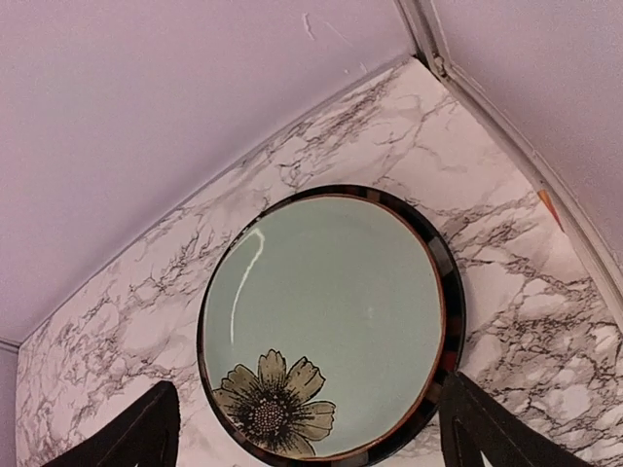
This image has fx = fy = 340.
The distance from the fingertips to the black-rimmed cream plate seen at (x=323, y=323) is 14.8 centimeters.
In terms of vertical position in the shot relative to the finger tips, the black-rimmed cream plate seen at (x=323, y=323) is further up.
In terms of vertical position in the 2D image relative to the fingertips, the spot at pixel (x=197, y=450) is further down.
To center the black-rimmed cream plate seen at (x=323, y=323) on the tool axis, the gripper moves 1.4 centimeters right and 7.8 centimeters down.
